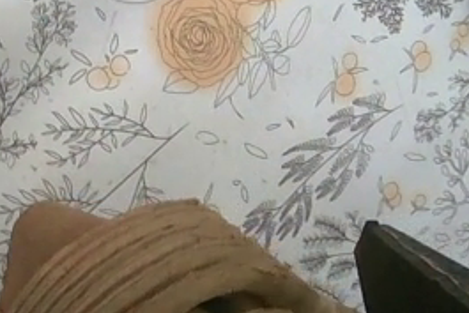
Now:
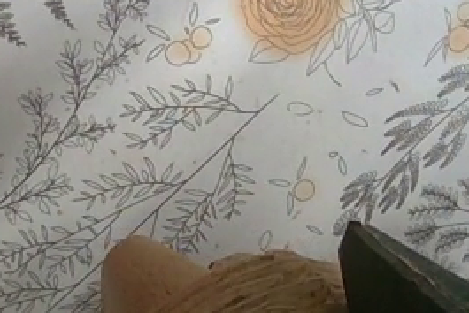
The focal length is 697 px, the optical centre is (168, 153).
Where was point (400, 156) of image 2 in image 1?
[295, 187]
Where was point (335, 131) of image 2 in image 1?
[238, 161]
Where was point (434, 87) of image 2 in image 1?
[324, 126]
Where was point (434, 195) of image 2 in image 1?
[325, 225]
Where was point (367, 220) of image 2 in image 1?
[266, 246]
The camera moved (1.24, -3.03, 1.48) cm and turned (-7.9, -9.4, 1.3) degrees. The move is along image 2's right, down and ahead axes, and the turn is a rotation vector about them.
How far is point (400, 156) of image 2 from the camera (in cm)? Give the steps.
Match in image 1: (295, 187)
Lens distortion: small
Without the rotation = (295, 187) rotated by (7.9, 9.4, -1.3) degrees = (418, 85)
Disparity in y = 85 - 156 = -71 px
Pixels from centre = 85 - 153 = -68 px
Depth = (focal length × move down - pixels from centre × move ahead) / disparity = (697 × (-3.03) - (-68) × 1.48) / (-71) = (-2111.91 - (-100.64)) / (-71) = -2011.27 / (-71) = 28.3 cm
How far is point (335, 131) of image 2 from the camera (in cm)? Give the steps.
Match in image 1: (238, 161)
Lens distortion: small
Without the rotation = (238, 161) rotated by (7.9, 9.4, -1.3) degrees = (357, 60)
Disparity in y = 60 - 131 = -71 px
Pixels from centre = 60 - 153 = -93 px
Depth = (focal length × move down - pixels from centre × move ahead) / disparity = (697 × (-3.03) - (-93) × 1.48) / (-71) = (-2111.91 - (-137.64)) / (-71) = -1974.27 / (-71) = 27.8 cm
